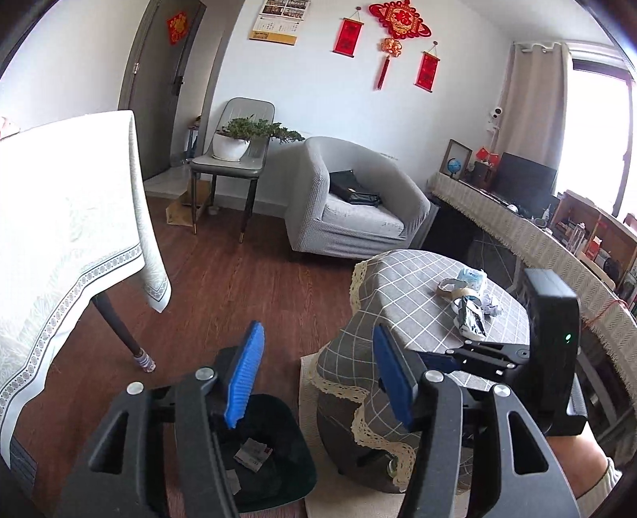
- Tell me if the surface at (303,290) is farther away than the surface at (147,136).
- No
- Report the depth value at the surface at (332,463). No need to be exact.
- Maybe 51 centimeters.
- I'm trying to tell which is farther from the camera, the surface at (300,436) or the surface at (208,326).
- The surface at (208,326), it's more distant.
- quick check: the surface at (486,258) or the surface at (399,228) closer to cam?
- The surface at (399,228) is in front.
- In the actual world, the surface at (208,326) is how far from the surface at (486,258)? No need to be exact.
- About 187 centimeters apart.
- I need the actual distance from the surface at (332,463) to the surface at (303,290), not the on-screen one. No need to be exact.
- Best guess: 79 centimeters.
